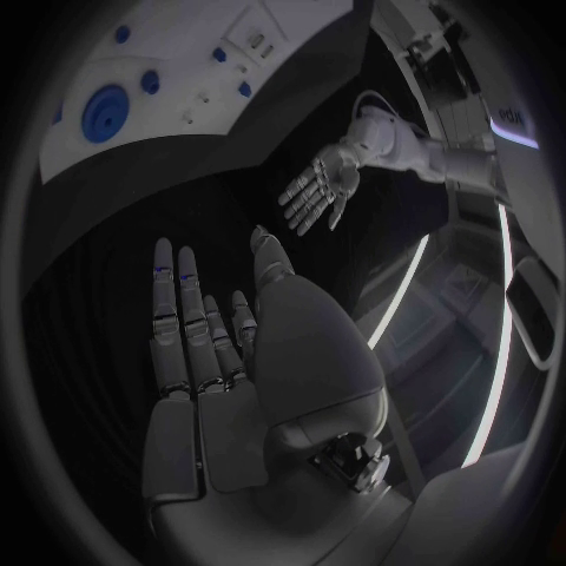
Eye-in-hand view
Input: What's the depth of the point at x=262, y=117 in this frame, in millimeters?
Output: 368
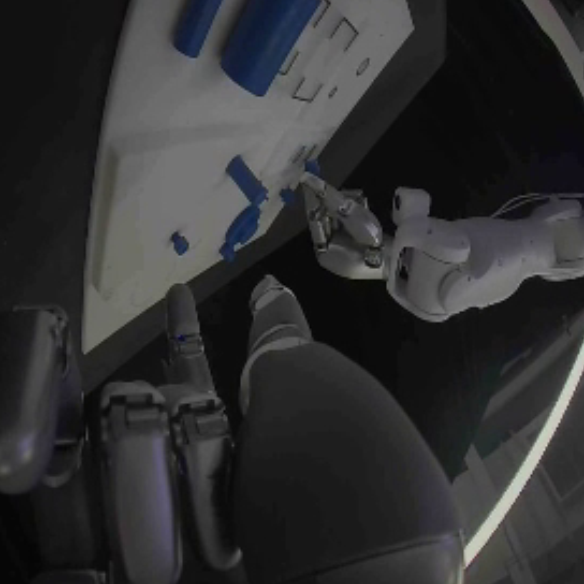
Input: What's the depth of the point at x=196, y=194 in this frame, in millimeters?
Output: 230
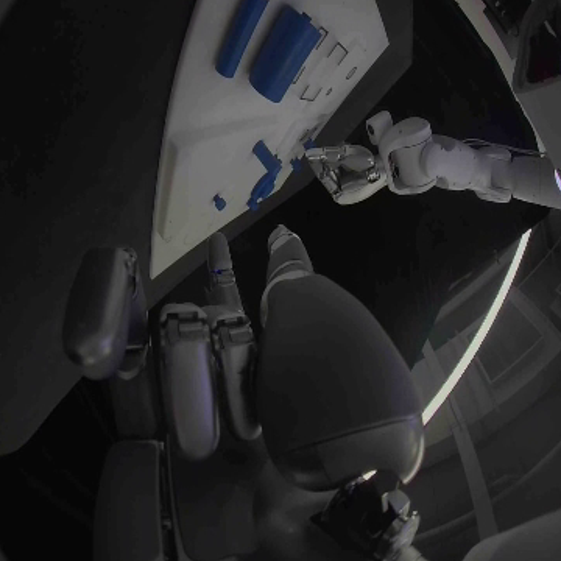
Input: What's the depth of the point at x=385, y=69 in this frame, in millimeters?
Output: 375
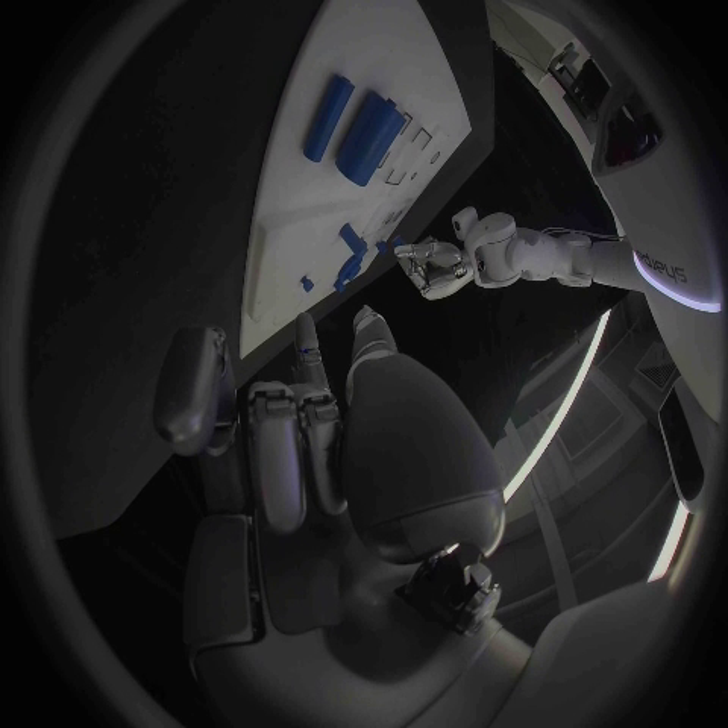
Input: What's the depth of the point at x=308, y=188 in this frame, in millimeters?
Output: 152
